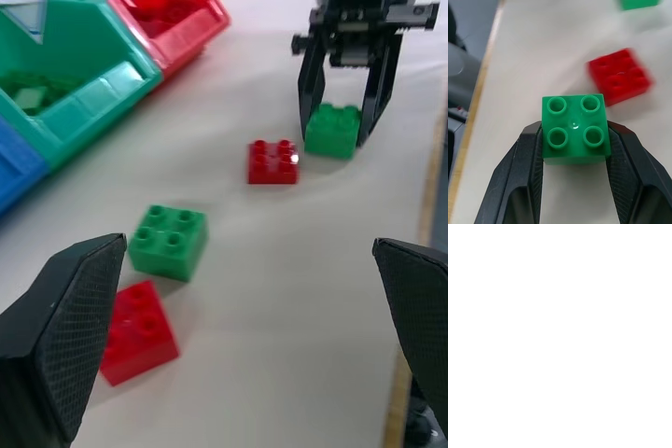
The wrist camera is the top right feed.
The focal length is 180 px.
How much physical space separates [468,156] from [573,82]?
0.268ft

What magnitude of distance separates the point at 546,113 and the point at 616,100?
0.150 feet

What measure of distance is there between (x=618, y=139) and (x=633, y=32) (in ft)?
0.345

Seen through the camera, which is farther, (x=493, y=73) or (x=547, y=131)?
(x=493, y=73)

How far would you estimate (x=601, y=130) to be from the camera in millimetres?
80

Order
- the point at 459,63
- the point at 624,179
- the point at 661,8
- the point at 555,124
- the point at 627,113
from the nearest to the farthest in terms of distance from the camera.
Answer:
the point at 624,179 → the point at 555,124 → the point at 627,113 → the point at 661,8 → the point at 459,63

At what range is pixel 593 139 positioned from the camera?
0.082 meters

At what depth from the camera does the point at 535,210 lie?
0.067 meters

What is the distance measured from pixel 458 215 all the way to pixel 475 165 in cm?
2.6

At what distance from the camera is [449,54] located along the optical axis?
0.278m

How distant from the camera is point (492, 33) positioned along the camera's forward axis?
15.6 cm

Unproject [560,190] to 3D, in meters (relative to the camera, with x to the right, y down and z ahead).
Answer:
(0.000, 0.038, 0.089)

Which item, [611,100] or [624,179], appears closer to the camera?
[624,179]

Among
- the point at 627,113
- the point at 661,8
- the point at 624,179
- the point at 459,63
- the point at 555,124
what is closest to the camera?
the point at 624,179

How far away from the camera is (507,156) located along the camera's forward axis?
0.068 metres

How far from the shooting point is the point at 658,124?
0.106 m

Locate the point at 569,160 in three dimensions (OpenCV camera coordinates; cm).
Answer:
(0.4, 2.2, 8.5)

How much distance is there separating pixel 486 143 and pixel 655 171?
0.095 m

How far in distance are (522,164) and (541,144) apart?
0.055 ft

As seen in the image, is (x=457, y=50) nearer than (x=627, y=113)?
No

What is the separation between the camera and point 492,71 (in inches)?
5.48

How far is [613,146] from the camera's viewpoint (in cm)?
7.6

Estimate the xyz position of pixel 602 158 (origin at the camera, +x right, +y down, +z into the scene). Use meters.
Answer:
(0.019, 0.021, 0.083)
